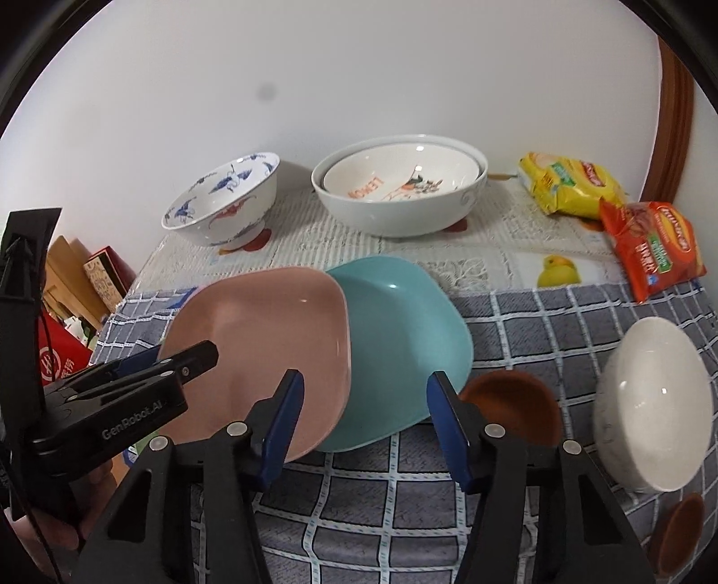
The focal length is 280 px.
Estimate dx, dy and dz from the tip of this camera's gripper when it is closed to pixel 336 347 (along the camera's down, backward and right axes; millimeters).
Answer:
(-13, -32, -18)

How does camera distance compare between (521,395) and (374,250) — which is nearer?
(521,395)

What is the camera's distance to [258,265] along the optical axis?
1.002ft

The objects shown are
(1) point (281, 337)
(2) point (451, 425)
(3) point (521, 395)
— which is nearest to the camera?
(2) point (451, 425)

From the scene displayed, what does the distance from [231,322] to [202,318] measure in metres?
0.03

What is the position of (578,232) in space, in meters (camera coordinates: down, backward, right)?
(-0.092, -0.260, 0.265)

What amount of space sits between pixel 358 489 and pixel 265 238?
0.31m

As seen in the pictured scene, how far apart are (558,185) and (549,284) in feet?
0.46

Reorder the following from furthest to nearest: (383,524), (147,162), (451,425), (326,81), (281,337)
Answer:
(147,162), (326,81), (281,337), (383,524), (451,425)

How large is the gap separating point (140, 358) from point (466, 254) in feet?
0.95

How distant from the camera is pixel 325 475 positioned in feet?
0.52

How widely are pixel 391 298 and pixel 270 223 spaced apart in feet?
0.78

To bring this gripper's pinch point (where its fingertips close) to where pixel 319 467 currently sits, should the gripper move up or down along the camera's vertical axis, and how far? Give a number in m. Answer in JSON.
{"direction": "down", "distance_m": 0.072}

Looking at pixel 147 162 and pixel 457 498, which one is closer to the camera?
pixel 457 498

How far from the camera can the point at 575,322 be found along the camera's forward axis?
188mm

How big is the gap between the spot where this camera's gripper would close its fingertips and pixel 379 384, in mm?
67

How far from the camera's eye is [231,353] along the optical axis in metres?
0.18

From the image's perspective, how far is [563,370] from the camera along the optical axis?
168mm

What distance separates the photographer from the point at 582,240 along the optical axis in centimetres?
25.1

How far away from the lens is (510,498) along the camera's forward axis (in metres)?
0.04

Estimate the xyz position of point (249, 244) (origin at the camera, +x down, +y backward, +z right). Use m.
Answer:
(-0.082, -0.342, -0.155)

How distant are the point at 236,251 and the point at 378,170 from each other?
0.731ft

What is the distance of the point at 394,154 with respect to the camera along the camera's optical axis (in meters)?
0.34

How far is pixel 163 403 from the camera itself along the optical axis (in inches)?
3.57

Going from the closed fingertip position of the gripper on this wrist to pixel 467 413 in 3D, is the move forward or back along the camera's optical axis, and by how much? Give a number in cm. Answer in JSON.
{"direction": "back", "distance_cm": 4.9}

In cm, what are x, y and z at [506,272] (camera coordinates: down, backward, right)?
(-3.1, -23.2, 13.1)

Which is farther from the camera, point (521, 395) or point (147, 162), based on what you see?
point (147, 162)
